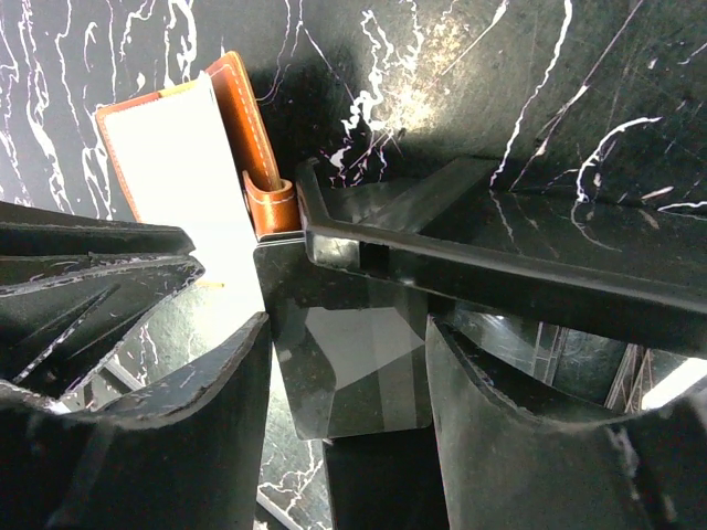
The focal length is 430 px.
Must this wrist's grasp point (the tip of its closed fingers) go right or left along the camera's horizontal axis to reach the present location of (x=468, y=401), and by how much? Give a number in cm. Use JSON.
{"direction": "right", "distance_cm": 2.5}

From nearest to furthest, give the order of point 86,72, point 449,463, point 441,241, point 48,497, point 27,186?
point 48,497 → point 441,241 → point 449,463 → point 86,72 → point 27,186

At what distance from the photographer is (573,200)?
135 mm

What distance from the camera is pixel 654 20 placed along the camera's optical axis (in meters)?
0.111

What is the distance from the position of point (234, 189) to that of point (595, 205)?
4.65 inches

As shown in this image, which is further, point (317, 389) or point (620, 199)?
point (317, 389)

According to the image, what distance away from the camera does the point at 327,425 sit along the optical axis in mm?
167

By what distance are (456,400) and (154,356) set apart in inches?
11.62

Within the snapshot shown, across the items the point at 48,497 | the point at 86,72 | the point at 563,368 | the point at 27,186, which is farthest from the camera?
the point at 27,186

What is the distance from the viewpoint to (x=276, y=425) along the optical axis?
285mm

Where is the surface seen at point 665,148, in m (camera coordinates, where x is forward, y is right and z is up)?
(0.120, 0.087, 0.034)

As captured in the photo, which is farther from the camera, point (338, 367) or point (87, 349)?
point (87, 349)

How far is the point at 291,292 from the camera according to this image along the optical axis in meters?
0.139

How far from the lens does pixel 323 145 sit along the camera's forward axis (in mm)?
177

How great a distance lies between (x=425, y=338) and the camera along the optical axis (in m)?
0.147

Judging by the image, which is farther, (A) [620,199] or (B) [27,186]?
(B) [27,186]

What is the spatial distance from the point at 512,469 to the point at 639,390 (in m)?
0.115

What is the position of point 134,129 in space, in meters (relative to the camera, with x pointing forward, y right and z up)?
(0.218, -0.113, 0.071)

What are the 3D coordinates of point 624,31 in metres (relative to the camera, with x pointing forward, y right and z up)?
(0.114, 0.071, 0.064)

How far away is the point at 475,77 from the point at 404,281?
8.4 centimetres

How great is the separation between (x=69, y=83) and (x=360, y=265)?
0.248 metres

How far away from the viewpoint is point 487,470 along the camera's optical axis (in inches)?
3.14

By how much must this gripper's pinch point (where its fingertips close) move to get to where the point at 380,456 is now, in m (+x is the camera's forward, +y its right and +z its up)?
(0.023, 0.011, -0.055)

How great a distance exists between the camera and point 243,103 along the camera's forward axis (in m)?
0.136

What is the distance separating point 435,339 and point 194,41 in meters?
0.165

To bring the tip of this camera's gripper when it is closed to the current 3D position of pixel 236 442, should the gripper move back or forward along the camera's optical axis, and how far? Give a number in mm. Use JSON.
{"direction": "back", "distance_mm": 53}

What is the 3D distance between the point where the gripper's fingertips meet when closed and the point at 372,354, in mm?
13
